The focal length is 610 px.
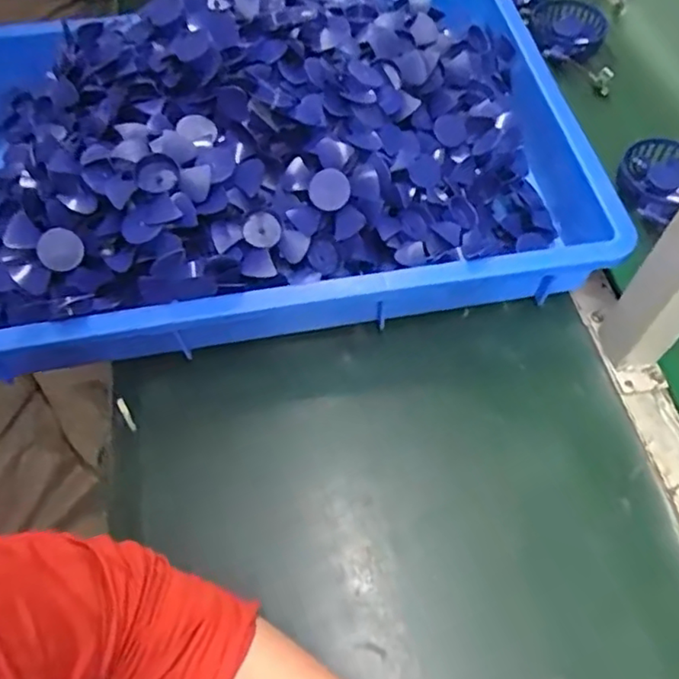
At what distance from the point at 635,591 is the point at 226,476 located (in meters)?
0.303

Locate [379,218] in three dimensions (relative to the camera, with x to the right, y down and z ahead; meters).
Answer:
(0.032, -0.097, 0.476)

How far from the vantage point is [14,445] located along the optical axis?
43.50 inches

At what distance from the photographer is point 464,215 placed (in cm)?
51.4

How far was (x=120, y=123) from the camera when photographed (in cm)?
47.9

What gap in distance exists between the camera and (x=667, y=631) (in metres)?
0.396

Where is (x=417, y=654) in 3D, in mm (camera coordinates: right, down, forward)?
(52, 205, 408)

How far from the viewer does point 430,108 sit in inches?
21.25

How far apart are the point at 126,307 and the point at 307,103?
0.210m

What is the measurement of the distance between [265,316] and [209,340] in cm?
6.4

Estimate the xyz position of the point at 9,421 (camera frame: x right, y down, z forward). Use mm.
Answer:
(-581, 141, 1106)

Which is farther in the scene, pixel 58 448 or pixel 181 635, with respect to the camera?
pixel 58 448

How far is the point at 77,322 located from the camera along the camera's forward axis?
0.444 meters

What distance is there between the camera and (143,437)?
49.5cm

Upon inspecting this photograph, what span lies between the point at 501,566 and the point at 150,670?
23.7cm

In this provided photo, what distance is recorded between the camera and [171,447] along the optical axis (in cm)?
49.3

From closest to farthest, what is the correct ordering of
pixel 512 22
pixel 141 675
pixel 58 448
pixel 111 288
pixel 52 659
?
pixel 52 659 → pixel 141 675 → pixel 111 288 → pixel 512 22 → pixel 58 448

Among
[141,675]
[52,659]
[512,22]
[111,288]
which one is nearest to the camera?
[52,659]

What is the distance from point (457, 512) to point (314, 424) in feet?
0.426

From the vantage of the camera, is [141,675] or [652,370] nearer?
[141,675]

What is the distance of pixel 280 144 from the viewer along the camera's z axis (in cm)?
47.9

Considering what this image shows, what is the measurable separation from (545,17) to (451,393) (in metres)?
0.508

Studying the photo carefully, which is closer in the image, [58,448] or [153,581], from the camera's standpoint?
[153,581]
